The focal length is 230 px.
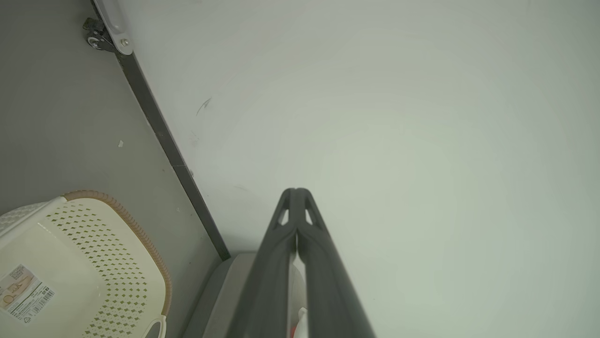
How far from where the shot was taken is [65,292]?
14.35 inches

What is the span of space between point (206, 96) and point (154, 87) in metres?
0.131

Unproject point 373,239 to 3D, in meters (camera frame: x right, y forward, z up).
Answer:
(0.205, 0.646, -0.212)

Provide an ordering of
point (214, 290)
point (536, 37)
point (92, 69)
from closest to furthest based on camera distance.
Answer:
point (536, 37), point (92, 69), point (214, 290)

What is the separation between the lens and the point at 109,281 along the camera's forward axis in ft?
1.365

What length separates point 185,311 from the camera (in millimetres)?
666

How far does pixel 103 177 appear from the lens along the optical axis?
47.5 centimetres

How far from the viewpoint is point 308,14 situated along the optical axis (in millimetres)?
435

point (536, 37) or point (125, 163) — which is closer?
point (536, 37)

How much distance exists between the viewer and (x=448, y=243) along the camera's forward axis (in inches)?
23.86

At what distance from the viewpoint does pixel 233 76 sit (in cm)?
52.1

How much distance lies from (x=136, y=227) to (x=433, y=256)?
28.34 inches

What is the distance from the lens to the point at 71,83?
421 millimetres

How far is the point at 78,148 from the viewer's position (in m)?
0.430

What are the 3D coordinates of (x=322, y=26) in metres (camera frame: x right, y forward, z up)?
(0.042, 0.435, 0.265)

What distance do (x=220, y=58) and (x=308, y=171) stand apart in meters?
0.335

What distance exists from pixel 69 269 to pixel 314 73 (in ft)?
1.924

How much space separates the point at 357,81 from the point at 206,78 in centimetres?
34.2

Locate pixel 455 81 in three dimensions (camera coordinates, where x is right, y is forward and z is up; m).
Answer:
(0.285, 0.414, 0.153)

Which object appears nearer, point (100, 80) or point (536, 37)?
point (536, 37)

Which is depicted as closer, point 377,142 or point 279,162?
point 377,142

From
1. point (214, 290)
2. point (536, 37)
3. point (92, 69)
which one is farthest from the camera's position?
point (214, 290)

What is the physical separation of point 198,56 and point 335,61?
30.3cm
